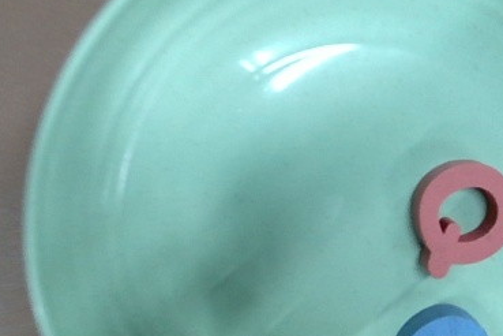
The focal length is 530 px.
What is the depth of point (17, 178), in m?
0.17
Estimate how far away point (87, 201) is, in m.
0.16
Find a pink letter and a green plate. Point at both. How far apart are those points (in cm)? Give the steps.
Pink letter: at (447, 246), depth ≈ 16.9 cm
Green plate: at (351, 34), depth ≈ 16.0 cm
Gap in the image plane ≈ 7.3 cm
Depth gap = 16.9 - 16.0 = 0.9 cm
Total distance = √(gap in the image plane² + depth gap²) = √(7.3² + 0.9²) = 7.4 cm
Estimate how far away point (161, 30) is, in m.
0.15
